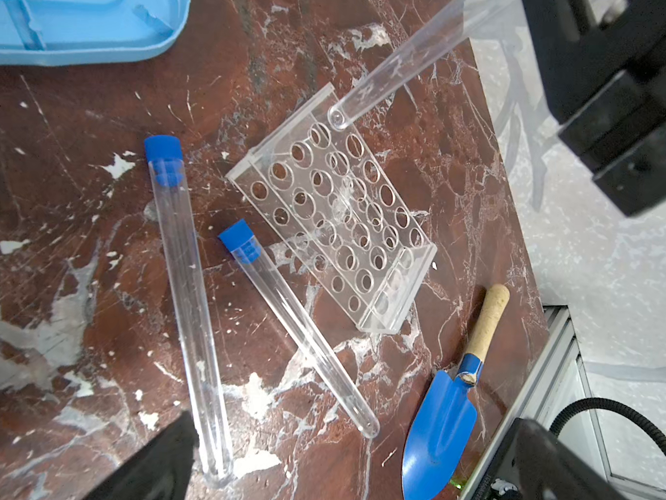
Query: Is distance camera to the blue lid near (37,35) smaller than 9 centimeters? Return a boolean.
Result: false
